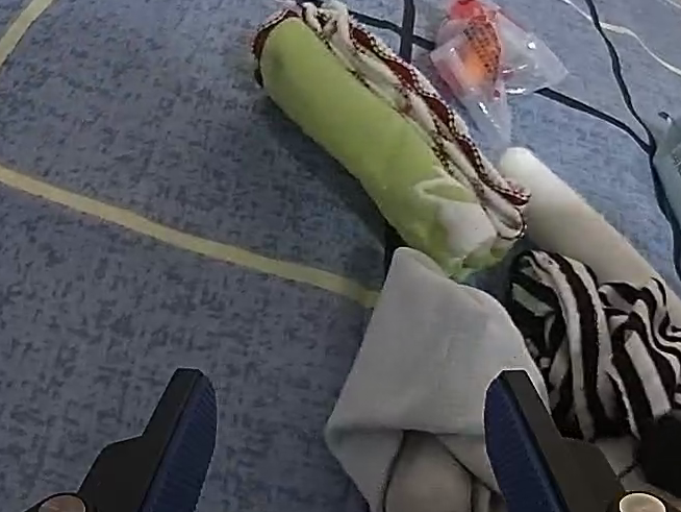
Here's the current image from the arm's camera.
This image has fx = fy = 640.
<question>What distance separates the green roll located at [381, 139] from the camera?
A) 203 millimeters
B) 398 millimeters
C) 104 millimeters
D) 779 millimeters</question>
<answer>A</answer>
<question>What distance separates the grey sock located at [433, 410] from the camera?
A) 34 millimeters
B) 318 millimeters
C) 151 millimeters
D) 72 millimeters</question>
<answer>C</answer>
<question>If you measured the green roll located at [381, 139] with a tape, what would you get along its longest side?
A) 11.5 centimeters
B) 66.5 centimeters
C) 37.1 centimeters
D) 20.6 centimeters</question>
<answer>A</answer>
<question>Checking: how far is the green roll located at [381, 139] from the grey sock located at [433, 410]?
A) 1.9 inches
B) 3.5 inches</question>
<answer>B</answer>
